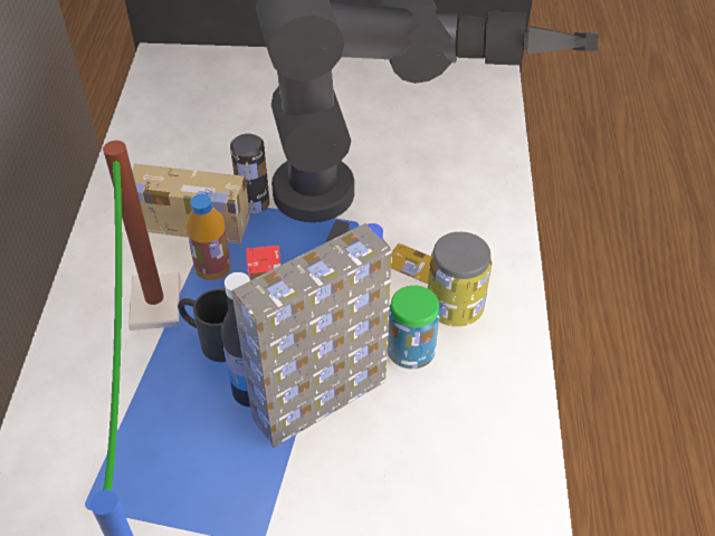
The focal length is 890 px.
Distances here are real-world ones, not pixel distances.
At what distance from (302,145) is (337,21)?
192 millimetres

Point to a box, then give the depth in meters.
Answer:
[177, 192], 1.374 meters

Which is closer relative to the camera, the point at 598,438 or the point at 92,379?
the point at 92,379

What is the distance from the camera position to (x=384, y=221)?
1.462 metres

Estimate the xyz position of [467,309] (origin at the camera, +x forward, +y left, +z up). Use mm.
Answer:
(1285, -158, -60)

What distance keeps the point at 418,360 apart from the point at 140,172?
0.532 m

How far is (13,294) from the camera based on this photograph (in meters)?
1.592

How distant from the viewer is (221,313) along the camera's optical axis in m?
1.291

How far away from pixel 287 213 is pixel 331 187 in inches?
3.28

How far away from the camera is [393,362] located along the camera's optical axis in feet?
4.165

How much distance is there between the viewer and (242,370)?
1.159 meters

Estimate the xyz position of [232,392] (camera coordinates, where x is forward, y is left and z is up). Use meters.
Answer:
(1.226, 0.171, -0.171)

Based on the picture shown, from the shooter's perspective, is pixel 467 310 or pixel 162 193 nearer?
pixel 467 310

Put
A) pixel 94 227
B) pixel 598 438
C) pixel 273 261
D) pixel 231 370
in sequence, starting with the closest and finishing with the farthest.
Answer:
pixel 231 370 → pixel 273 261 → pixel 94 227 → pixel 598 438

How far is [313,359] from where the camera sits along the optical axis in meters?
1.099

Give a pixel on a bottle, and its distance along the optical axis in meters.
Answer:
(207, 239), 1.308 meters

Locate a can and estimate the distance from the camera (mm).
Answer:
[251,170], 1393 mm

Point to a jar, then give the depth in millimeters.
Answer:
[412, 326], 1193 millimeters

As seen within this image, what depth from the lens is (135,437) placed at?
3.921 feet

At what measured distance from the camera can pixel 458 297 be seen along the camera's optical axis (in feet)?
4.139

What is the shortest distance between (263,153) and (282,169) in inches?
4.16
